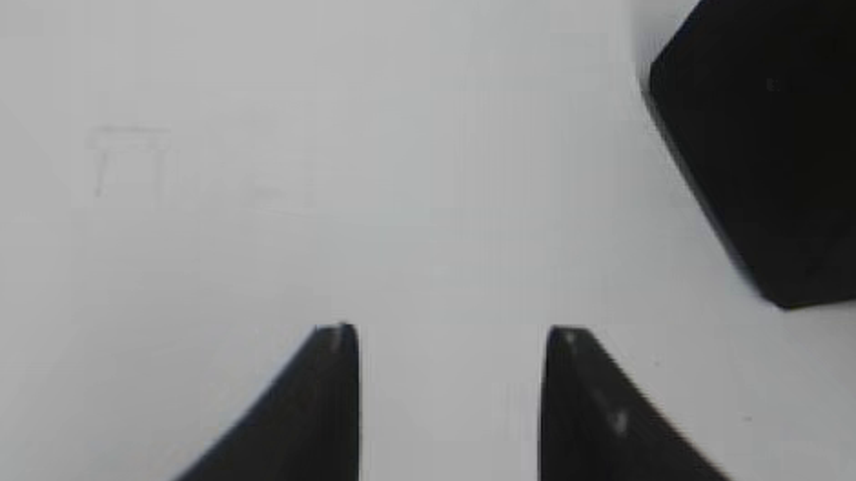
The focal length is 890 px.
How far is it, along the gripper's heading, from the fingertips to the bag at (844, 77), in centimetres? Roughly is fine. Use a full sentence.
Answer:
The approach-axis offset between the TCP and the bag at (844, 77) is 23 cm.
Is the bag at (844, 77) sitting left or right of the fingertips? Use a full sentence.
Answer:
The bag at (844, 77) lies to the gripper's right.
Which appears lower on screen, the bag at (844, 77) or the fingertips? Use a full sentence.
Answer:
The fingertips are lower in the picture.
